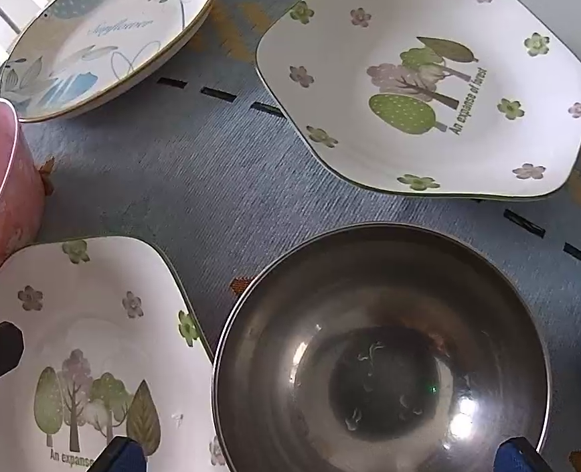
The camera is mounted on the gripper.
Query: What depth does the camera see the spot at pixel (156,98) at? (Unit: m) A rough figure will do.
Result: about 0.25 m
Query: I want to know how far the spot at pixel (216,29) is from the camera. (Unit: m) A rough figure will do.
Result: about 0.27 m
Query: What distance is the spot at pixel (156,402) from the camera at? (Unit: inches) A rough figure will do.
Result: about 7 in
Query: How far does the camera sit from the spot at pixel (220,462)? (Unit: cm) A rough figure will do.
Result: about 15 cm
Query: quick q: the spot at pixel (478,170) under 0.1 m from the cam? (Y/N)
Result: N
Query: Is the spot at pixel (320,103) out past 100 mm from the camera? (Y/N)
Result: Y
